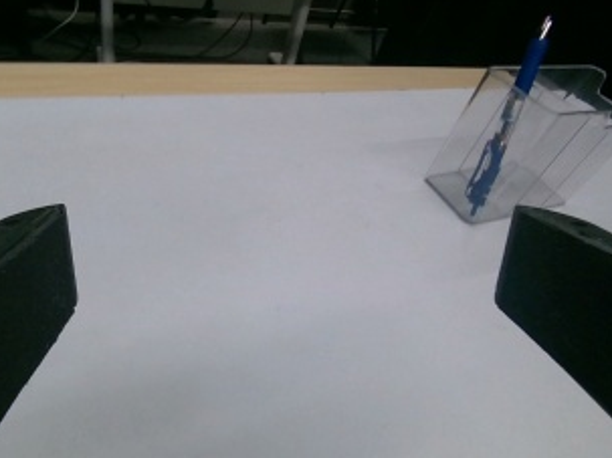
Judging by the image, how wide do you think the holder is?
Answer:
6.5 inches
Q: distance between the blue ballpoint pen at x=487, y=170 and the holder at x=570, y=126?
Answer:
It comes to 2.3 inches.
